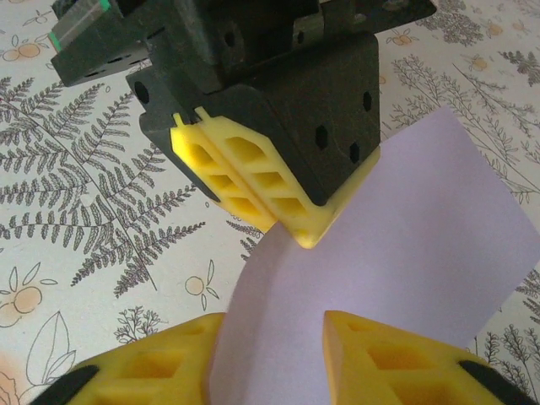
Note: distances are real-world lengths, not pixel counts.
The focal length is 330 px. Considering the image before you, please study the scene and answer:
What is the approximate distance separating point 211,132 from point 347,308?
3.66 inches

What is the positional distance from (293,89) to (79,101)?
0.546ft

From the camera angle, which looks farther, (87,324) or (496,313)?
(496,313)

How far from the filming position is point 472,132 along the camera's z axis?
0.713 feet

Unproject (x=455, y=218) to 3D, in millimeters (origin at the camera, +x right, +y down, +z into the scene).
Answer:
(95, 8, 171)

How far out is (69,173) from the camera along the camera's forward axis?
0.164 meters

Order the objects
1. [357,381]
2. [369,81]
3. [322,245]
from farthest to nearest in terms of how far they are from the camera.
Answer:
[322,245], [369,81], [357,381]

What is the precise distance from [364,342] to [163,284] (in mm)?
99

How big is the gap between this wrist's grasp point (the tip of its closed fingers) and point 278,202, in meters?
0.035

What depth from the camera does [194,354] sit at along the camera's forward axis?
68 millimetres

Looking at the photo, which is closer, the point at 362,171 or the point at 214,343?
the point at 214,343

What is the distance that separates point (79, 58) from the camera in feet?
0.286

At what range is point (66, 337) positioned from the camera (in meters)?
0.129

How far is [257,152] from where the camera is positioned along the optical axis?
83 mm

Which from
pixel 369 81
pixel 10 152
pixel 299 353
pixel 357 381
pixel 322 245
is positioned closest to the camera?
pixel 357 381

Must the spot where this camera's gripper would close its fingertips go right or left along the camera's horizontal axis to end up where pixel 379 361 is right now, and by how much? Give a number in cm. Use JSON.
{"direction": "right", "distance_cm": 2.2}

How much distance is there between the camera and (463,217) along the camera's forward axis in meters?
0.173

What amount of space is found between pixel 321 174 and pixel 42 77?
0.642 ft

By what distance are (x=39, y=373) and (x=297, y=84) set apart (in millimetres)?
139

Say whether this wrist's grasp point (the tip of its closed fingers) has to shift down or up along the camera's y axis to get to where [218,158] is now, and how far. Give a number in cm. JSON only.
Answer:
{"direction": "up", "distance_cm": 4.8}

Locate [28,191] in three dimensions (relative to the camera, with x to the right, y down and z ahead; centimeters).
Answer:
(-11.7, -0.5, 15.6)

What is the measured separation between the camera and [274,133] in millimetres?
71

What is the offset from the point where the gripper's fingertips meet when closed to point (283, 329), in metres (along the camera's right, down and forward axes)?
(0.003, 0.011, 0.028)

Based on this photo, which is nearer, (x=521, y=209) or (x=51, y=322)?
(x=51, y=322)

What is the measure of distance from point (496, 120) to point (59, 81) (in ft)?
0.930

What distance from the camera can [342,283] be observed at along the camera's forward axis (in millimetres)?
137

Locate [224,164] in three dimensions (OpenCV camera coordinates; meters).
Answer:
(-0.013, -0.010, 0.091)
